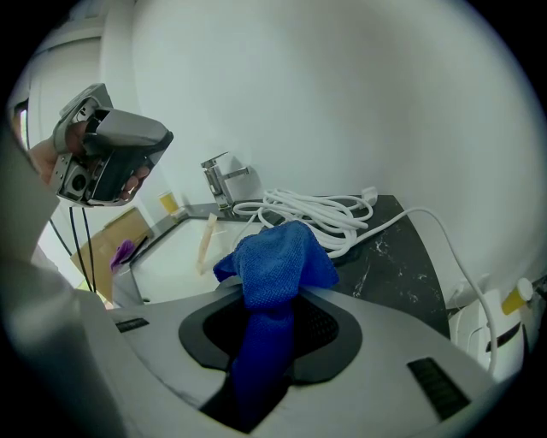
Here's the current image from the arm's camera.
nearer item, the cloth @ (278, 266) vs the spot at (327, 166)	The cloth @ (278, 266)
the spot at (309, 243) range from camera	105 millimetres
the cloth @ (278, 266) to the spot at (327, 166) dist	307 millimetres
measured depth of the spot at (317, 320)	63 millimetres
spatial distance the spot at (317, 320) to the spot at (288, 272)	35 millimetres
